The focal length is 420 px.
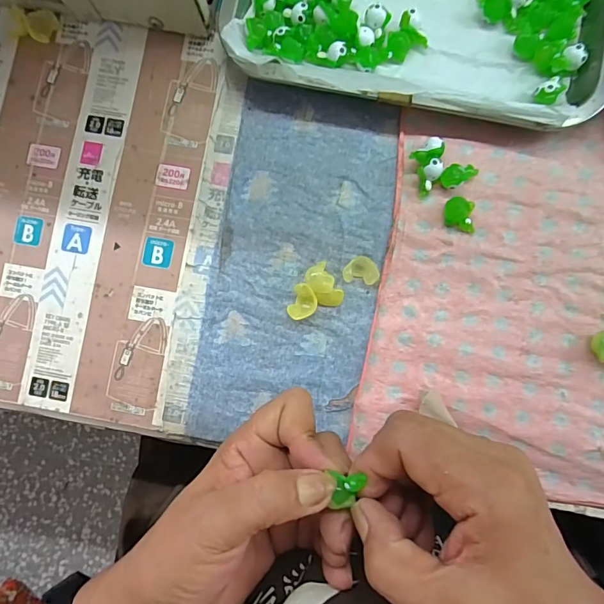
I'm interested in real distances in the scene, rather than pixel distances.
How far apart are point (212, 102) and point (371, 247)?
0.16m

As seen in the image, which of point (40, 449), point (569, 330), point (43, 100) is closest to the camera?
point (569, 330)

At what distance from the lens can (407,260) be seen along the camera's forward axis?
0.29 metres

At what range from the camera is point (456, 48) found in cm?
29.5

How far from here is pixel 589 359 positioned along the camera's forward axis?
11.09 inches

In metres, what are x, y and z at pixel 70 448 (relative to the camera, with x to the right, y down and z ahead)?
(-0.578, 0.365, 1.055)

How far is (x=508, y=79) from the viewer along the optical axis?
29.5 cm

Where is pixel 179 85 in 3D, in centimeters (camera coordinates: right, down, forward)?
(-9.0, -15.9, 30.9)

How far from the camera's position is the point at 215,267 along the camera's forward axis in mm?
294

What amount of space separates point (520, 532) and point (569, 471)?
0.486 ft

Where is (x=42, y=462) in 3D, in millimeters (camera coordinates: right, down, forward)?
(-649, 402, 1057)

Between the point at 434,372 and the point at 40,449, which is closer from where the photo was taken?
the point at 434,372

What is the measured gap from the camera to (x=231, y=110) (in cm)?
30.6

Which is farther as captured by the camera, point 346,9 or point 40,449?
point 40,449

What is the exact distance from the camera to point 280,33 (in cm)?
28.5

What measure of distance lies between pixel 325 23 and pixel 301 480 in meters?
0.29

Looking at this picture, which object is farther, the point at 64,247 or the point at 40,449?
the point at 40,449

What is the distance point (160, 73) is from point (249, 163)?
9.7 centimetres

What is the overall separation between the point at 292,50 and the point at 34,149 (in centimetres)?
20.0

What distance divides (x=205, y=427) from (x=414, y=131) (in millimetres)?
251

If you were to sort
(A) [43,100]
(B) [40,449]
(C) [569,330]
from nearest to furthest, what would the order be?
(C) [569,330] → (A) [43,100] → (B) [40,449]

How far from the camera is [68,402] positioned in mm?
295

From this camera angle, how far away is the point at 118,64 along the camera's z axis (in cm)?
31.3
